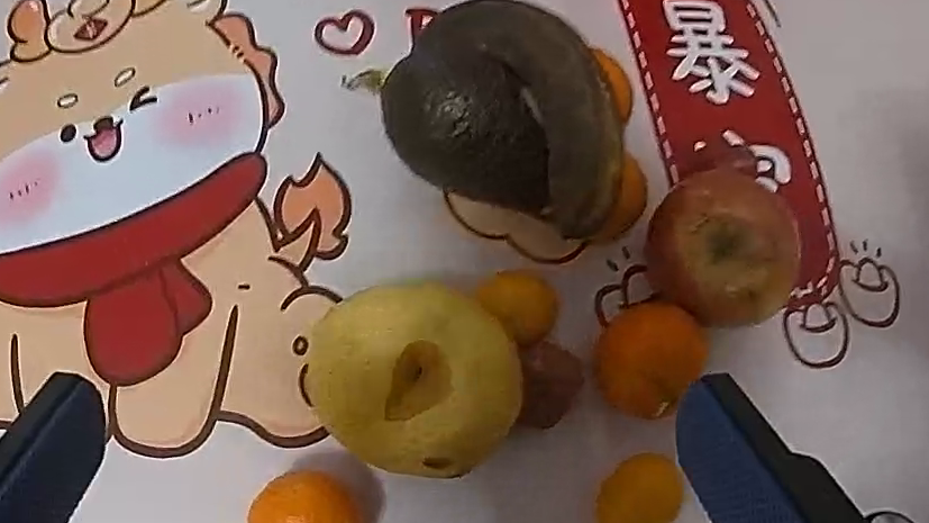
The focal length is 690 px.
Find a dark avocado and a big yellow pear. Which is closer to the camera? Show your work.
Dark avocado: pixel (497, 106), depth: about 26.3 cm
Big yellow pear: pixel (409, 369), depth: about 21.4 cm
Comparison: 21.4 < 26.3
Closer to the camera: big yellow pear
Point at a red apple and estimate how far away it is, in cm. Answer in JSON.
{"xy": [721, 248], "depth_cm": 23.9}
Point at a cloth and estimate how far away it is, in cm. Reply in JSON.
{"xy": [135, 283], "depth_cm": 27.9}
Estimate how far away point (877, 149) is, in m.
0.32
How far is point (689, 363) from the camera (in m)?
0.23
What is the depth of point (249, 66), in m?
0.33
